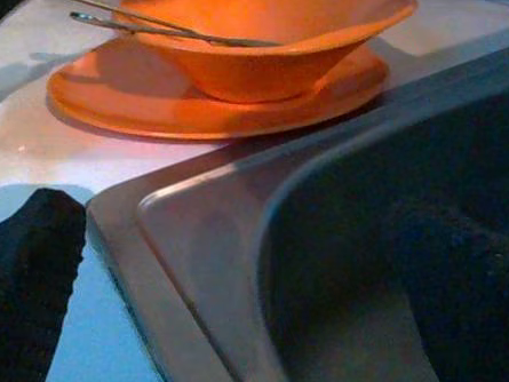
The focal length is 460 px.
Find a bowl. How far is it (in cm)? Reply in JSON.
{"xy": [297, 4], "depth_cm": 35.1}
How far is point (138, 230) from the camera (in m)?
0.220
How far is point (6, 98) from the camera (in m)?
0.356
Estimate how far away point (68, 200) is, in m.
0.094
